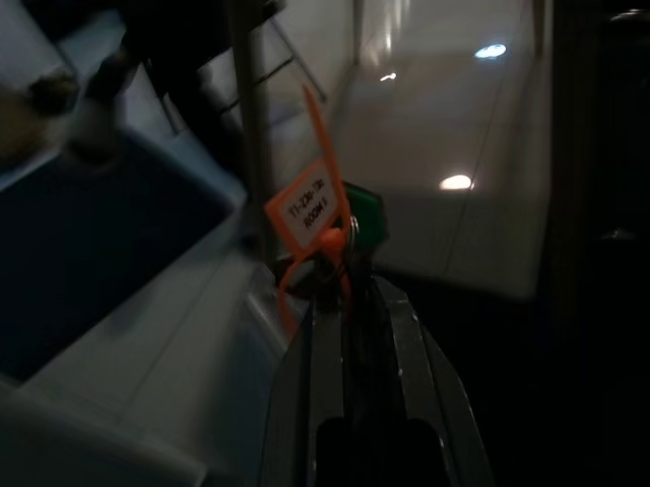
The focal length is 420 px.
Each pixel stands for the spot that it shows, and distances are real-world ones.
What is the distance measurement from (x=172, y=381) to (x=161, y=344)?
11.9 centimetres

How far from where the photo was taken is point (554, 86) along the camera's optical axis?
52.2 centimetres

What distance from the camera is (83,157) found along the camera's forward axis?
0.858 meters

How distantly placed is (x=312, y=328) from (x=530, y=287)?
2.984 feet

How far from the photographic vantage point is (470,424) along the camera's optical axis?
0.224ft

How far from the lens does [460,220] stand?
41.25 inches

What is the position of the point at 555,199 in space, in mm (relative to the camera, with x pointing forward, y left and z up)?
(639, -347, 69)

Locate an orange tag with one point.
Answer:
(308, 208)

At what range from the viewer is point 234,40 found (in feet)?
2.196

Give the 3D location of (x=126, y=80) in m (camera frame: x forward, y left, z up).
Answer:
(0.907, 0.448, 0.360)

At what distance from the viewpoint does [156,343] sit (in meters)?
1.058

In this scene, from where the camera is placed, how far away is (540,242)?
940 millimetres

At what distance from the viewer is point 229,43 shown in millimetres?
679

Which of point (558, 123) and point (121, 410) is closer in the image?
point (558, 123)

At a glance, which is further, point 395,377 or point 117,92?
point 117,92

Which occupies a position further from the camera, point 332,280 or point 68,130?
point 68,130

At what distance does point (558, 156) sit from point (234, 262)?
864 millimetres

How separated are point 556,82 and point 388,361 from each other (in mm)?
564

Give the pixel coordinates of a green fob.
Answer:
(367, 215)
